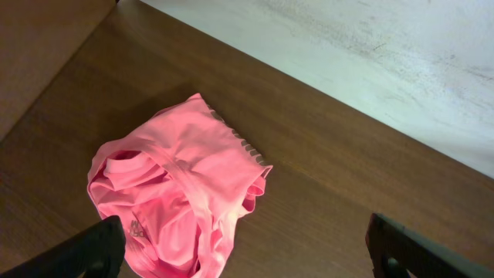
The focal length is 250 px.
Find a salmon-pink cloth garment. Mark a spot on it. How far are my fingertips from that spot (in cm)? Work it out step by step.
Where the fingertips would meet: pixel (245, 228), depth ≈ 9.5 cm
Salmon-pink cloth garment: pixel (177, 176), depth ≈ 31.6 cm
Forward = object depth - fingertip depth = 31.6 - 9.5 = 22.1 cm
Right of the fingertips ≈ -8.7 cm
Down from the fingertips ≈ 1.3 cm
Distance = sqrt(forward^2 + right^2 + down^2) = sqrt(22.1^2 + (-8.7)^2 + 1.3^2) = 23.8 cm
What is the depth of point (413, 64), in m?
0.300
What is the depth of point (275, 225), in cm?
37.4
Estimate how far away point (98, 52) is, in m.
0.415
